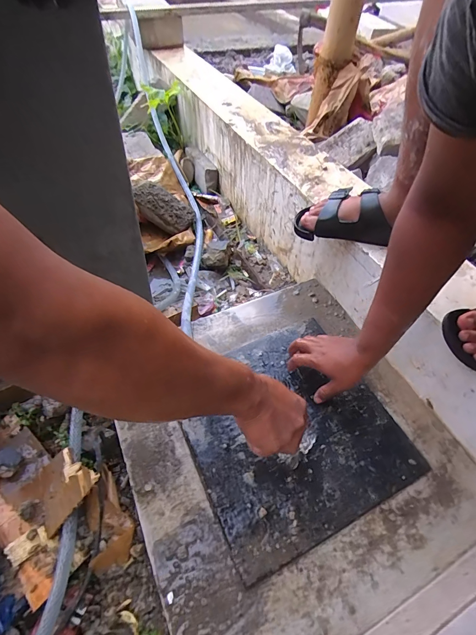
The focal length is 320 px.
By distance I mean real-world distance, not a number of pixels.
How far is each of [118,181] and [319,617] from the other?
68.5 cm

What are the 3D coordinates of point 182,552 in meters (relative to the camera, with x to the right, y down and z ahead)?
(-0.078, 0.327, 0.446)

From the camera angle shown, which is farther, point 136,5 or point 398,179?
point 136,5

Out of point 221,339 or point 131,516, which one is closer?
point 131,516

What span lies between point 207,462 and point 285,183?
639mm

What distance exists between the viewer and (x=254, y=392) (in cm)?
37.8

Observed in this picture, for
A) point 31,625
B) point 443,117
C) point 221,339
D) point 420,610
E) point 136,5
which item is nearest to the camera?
point 443,117

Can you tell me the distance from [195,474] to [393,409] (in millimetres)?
367

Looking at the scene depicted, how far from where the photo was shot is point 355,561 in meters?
0.446

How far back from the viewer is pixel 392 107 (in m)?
1.111

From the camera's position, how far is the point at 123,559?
45.8 centimetres

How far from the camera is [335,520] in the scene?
46.9 cm

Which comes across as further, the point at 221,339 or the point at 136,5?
the point at 136,5

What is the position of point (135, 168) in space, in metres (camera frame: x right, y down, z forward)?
(-0.342, -0.496, 1.069)

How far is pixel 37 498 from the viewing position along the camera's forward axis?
0.508 m

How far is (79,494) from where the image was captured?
47.6 centimetres

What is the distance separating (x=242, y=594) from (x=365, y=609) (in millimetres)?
161

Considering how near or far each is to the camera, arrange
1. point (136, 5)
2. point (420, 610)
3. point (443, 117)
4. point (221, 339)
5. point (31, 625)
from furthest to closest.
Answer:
point (136, 5) > point (221, 339) > point (31, 625) > point (420, 610) > point (443, 117)

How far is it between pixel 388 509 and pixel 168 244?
79.5cm

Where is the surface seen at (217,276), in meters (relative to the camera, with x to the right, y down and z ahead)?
(-0.058, -0.117, 0.925)

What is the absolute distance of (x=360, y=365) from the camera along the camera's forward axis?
495 mm

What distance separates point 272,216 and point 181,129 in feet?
2.475

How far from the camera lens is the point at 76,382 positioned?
8.50 inches
